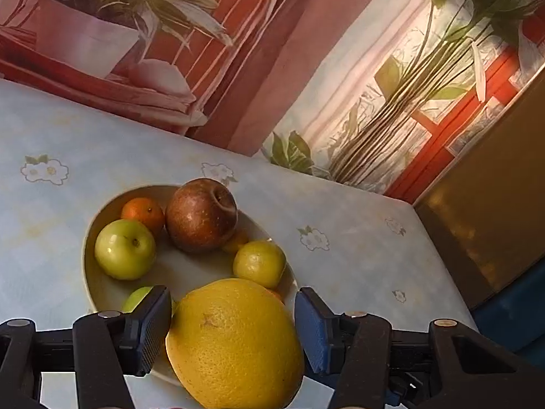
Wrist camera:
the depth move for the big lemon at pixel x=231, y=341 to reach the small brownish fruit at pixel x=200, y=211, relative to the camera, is farther
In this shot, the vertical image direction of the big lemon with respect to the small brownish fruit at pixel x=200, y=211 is down.
